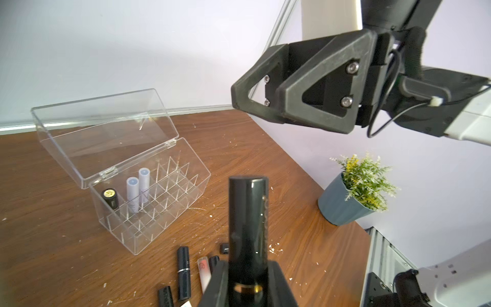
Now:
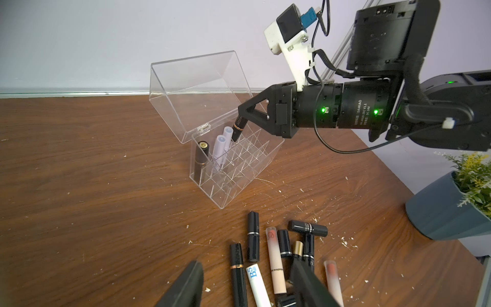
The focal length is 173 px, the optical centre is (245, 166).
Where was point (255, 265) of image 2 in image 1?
[187, 303]
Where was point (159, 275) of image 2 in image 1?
out of view
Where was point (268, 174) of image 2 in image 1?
[198, 201]
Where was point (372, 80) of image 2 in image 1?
moved
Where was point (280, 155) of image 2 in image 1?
[210, 178]
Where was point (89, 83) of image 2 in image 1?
out of view
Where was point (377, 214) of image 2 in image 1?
[297, 215]
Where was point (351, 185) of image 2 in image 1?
[276, 193]
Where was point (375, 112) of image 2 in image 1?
moved
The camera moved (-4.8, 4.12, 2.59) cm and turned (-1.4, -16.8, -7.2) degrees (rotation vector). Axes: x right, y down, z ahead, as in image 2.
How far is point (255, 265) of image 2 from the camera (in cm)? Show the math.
Same point in image 1: (187, 303)
Lens distortion: small, but non-square pixels can throw off triangulation
Depth ≈ 25.8 cm
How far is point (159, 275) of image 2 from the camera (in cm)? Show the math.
Same point in image 1: out of view, so can't triangulate
Depth ≈ 23.2 cm
